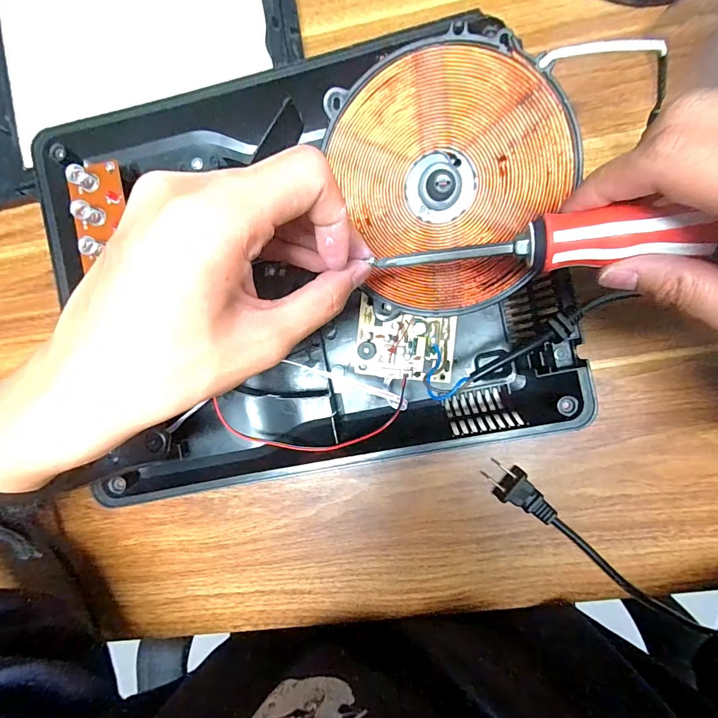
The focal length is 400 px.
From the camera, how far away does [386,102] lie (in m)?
0.244

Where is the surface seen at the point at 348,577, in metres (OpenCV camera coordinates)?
(-0.008, 0.172, 0.312)

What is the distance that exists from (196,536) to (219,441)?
9.3 cm

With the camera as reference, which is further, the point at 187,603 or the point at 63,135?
the point at 187,603

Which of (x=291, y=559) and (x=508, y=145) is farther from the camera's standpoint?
(x=291, y=559)

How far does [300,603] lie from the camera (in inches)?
12.39

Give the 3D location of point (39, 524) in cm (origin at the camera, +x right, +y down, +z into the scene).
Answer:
(-26.2, 13.6, 32.6)

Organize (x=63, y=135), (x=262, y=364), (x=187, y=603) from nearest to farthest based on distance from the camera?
(x=262, y=364), (x=63, y=135), (x=187, y=603)

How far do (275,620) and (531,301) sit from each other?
313 mm

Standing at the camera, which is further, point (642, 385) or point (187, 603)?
point (187, 603)

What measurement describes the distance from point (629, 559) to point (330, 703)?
229 millimetres

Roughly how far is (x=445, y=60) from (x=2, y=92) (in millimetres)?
373

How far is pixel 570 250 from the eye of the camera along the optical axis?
170mm

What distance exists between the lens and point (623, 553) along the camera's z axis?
0.291m

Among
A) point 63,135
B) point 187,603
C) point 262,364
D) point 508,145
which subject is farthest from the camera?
point 187,603

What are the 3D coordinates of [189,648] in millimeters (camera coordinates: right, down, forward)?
(-177, 302, 414)

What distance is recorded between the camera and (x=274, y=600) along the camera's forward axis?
317mm

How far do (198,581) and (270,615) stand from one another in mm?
66

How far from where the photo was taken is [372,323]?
0.958 feet

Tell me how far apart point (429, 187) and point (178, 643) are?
1.643 feet

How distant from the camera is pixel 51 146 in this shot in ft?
0.922

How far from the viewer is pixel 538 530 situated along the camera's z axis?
0.972ft

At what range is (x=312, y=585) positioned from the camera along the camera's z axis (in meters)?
0.314
